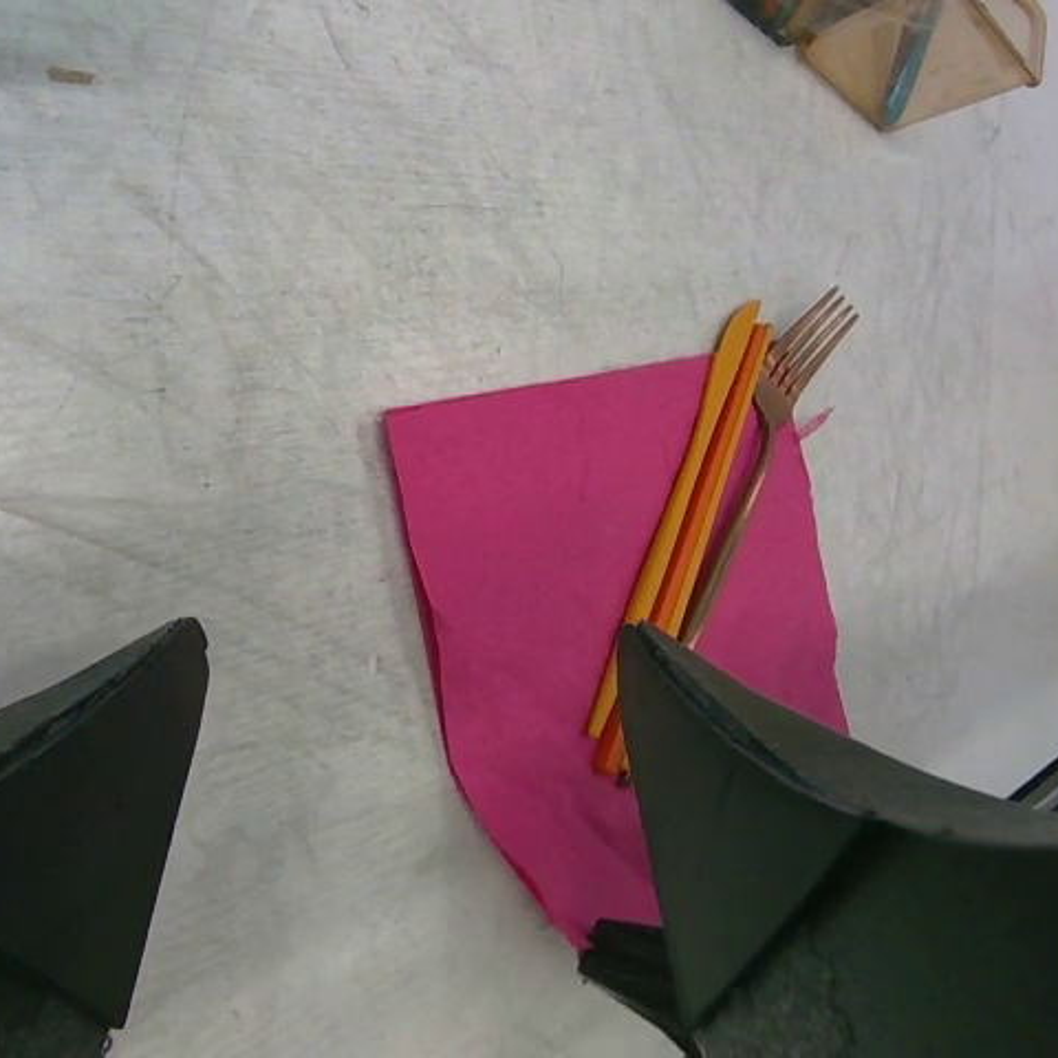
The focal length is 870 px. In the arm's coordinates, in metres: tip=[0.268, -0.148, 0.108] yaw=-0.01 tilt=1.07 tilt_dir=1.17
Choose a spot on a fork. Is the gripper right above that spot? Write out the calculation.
Fork: at (803, 351)
Where the gripper would land: (223, 621)
Gap right in the picture: about 0.247 m
Gap up in the picture: about 0.111 m
Picture right, in the arm's axes = (cos(yaw), sin(yaw)) = (cos(-0.01), sin(-0.01)) = (1.000, -0.010)
Picture up, in the arm's axes = (-sin(yaw), cos(yaw)) = (0.010, 1.000)
Move = gap right * picture right + gap up * picture up = 0.247 * (1.000, -0.010) + 0.111 * (0.010, 1.000) = (0.248, 0.109) m
Target = tip + move = (0.268, -0.148) + (0.248, 0.109) = (0.516, -0.039) m
Distance to move = sqrt(0.248^2 + 0.109^2) = 0.271 m
Lined up (within 0.02 m)? 0.271 >= 0.02, so no
